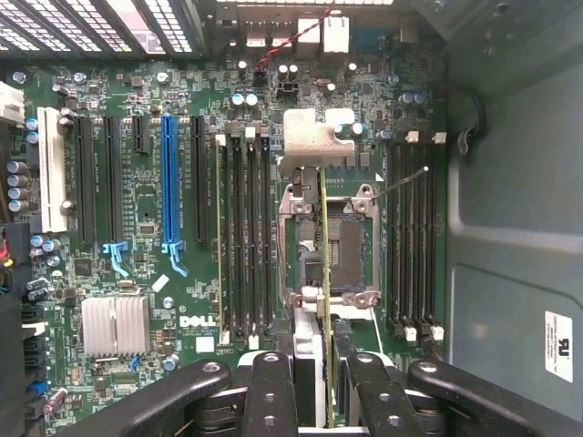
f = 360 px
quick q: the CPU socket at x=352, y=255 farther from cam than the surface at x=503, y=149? Yes.
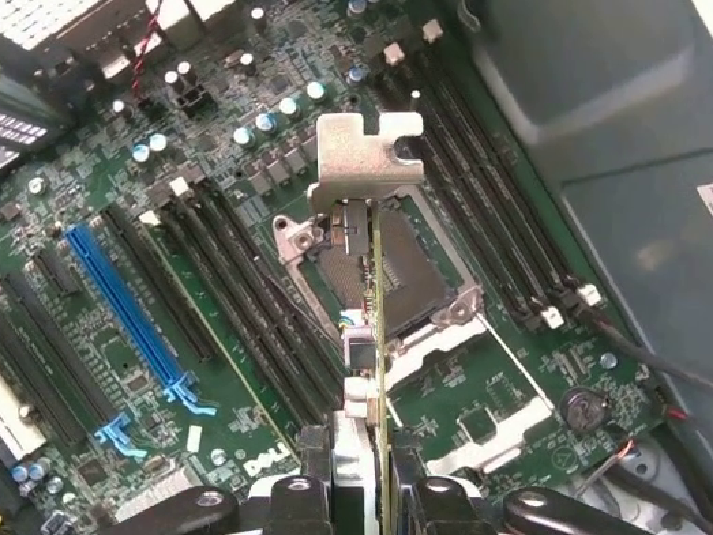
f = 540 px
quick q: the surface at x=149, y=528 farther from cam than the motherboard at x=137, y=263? No.
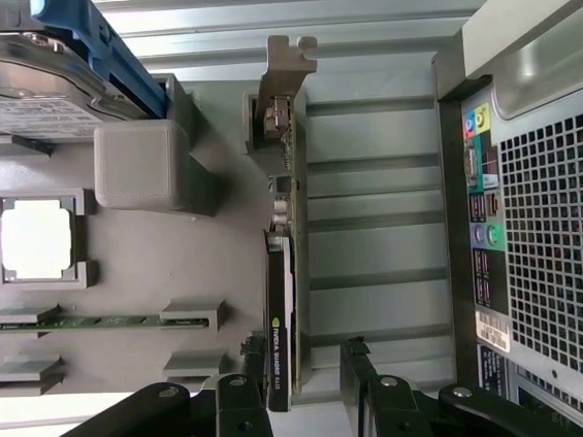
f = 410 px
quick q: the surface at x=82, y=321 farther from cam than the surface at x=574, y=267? Yes.
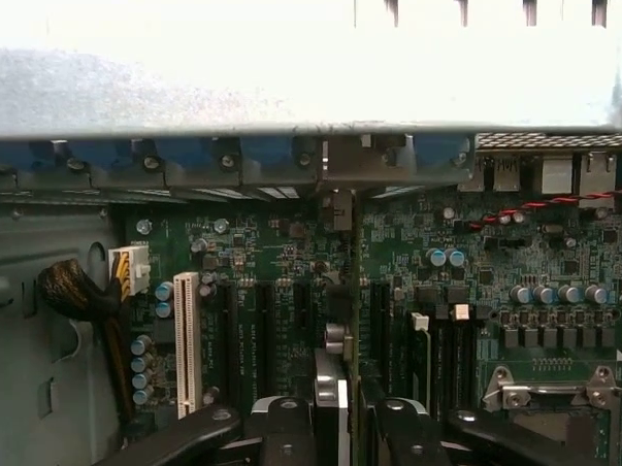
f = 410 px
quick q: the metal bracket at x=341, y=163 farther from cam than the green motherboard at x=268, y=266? No.
